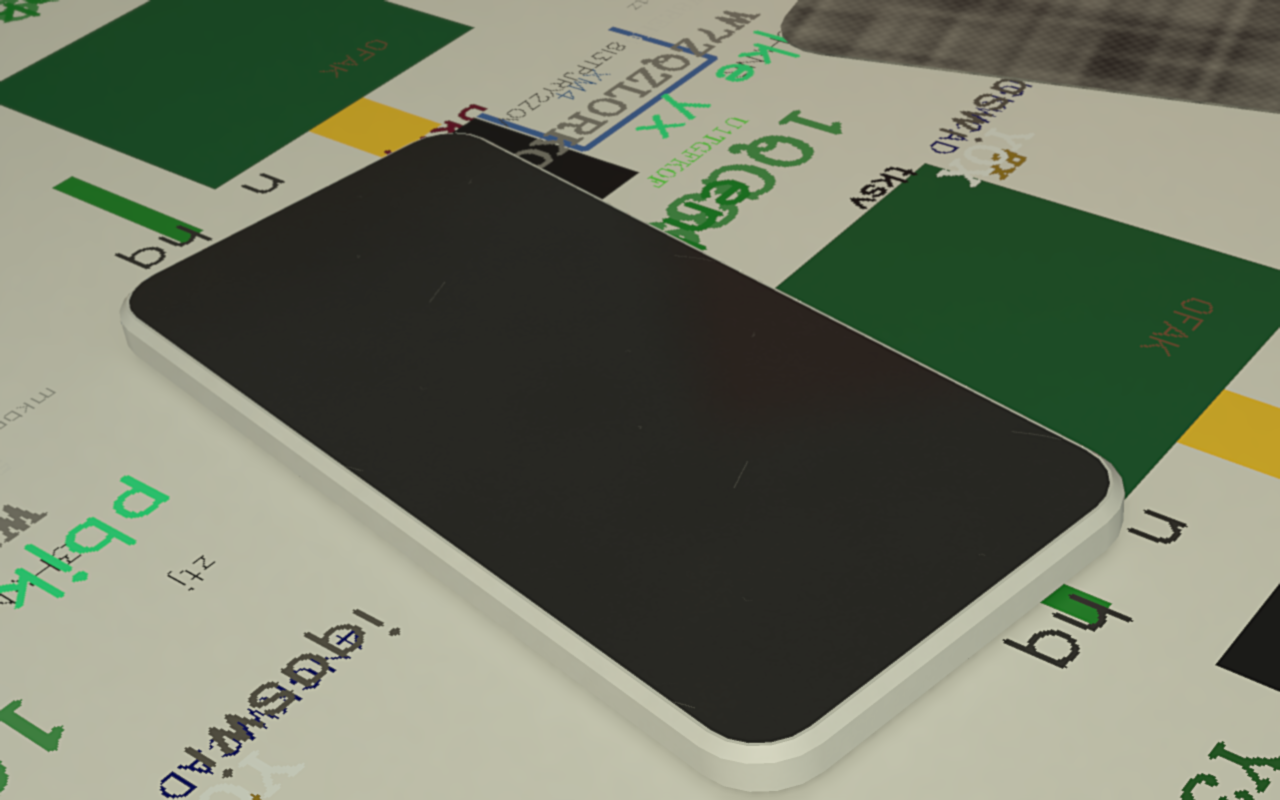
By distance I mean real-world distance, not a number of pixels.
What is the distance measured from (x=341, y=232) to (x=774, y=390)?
0.295 ft

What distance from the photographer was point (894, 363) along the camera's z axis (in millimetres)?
319

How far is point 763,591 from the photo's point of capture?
0.282 meters

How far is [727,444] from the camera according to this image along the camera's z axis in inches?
12.11

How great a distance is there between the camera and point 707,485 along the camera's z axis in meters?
0.301

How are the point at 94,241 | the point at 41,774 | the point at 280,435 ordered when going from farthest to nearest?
the point at 94,241 → the point at 280,435 → the point at 41,774

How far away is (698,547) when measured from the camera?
29.0cm

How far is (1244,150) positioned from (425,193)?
0.143m

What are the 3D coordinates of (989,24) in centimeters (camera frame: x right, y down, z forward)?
(6.8, -7.3, 41.7)

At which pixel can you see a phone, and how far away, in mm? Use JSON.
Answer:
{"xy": [630, 450], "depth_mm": 309}

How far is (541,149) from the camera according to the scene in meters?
0.397

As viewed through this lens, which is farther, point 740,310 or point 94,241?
point 94,241

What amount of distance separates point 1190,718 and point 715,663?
6.0cm

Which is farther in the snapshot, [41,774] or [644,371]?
[644,371]

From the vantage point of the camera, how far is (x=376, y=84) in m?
0.424

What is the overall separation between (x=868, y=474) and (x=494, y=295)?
0.077 meters

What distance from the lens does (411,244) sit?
1.178 ft

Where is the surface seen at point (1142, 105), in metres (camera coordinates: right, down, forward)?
(0.091, -0.054, 0.387)
